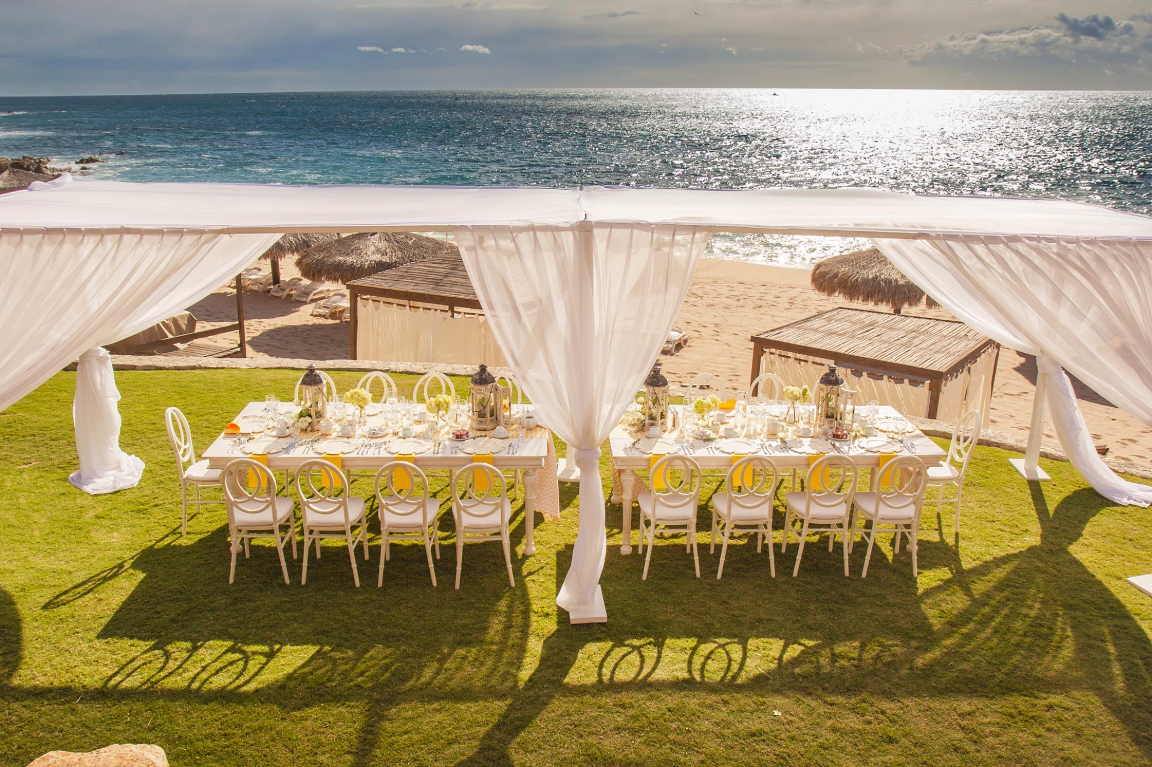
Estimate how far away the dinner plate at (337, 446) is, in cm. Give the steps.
Edge pixels: (313, 449), (355, 444)
Real span ≈ 30.4 cm
Span in the image = √((355 − 313)² + (449 − 444)²) = 42 px
Focal length ≈ 790 px
Depth = focal length × real span ÷ span in the image = 790 × 30.4 ÷ 42 = 571.8 cm
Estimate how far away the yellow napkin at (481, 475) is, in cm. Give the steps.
Edge pixels: (482, 453), (482, 492)
Real span ≈ 29.2 cm
Span in the image = 492 − 453 = 39 px
Depth = focal length × real span ÷ span in the image = 790 × 29.2 ÷ 39 = 591.5 cm
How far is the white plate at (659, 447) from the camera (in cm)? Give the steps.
Edge pixels: (633, 446), (679, 446)
Real span ≈ 33.5 cm
Span in the image = 679 − 633 = 46 px
Depth = focal length × real span ÷ span in the image = 790 × 33.5 ÷ 46 = 575.3 cm
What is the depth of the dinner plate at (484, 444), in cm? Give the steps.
Edge pixels: (461, 445), (507, 444)
Real span ≈ 33.7 cm
Span in the image = √((507 − 461)² + (445 − 444)²) = 46 px
Depth = focal length × real span ÷ span in the image = 790 × 33.7 ÷ 46 = 578.8 cm
